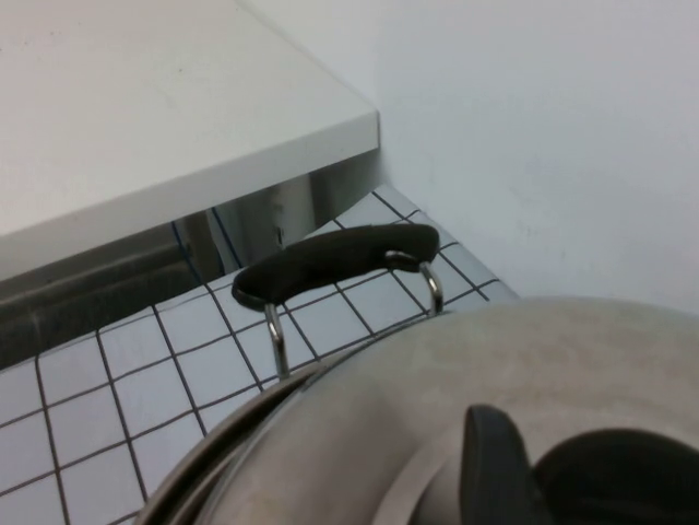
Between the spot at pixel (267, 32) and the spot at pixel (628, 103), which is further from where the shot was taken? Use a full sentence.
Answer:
When the spot at pixel (628, 103) and the spot at pixel (267, 32) are compared by camera distance, the farther is the spot at pixel (267, 32).
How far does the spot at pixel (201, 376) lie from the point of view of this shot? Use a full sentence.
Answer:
The spot at pixel (201, 376) appears at a camera distance of 0.426 metres.
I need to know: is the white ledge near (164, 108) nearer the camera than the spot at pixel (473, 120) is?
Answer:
No.
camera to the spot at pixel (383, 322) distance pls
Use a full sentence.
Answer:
The z-distance from the camera to the spot at pixel (383, 322) is 0.460 metres.
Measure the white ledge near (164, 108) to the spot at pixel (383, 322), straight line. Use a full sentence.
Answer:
From the white ledge near (164, 108) to the spot at pixel (383, 322) it is 0.256 metres.
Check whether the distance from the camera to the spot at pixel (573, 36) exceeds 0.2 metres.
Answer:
Yes.
